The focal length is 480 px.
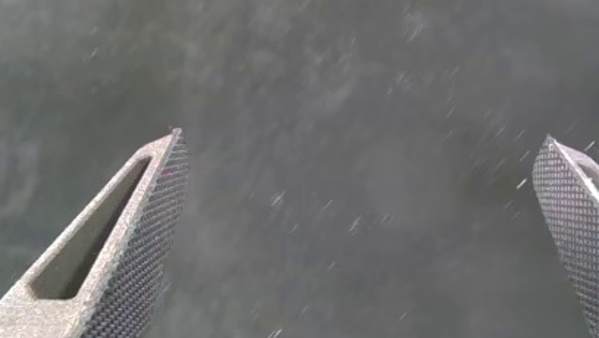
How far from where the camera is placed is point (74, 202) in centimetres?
31.1

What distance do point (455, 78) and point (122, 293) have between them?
283 millimetres

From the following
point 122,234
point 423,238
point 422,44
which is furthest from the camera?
point 422,44

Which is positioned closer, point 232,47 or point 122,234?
point 122,234

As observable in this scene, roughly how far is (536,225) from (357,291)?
124 mm

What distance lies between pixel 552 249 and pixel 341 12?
21.3 centimetres

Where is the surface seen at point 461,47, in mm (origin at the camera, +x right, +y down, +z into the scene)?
(113, -84, 327)

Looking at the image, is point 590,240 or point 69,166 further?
point 69,166

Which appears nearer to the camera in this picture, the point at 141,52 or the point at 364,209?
the point at 364,209

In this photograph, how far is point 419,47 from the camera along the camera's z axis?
32.8cm

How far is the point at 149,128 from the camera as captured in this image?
1.053ft

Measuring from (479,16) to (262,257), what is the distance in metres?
0.224

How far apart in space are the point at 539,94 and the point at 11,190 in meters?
0.355

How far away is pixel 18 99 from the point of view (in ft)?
1.075

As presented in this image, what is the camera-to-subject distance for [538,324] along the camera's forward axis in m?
0.287

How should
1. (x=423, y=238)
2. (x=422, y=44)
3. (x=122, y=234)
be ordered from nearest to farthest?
(x=122, y=234)
(x=423, y=238)
(x=422, y=44)

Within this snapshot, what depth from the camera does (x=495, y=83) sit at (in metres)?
0.321

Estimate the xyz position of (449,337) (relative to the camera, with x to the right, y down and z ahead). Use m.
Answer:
(0.093, 0.104, 0.287)

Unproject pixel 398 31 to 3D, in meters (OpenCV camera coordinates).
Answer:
(0.070, -0.096, 0.331)

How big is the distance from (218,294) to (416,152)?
0.512 ft

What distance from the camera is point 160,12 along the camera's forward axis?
1.112ft

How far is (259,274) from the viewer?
0.299m

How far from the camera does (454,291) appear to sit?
293 mm
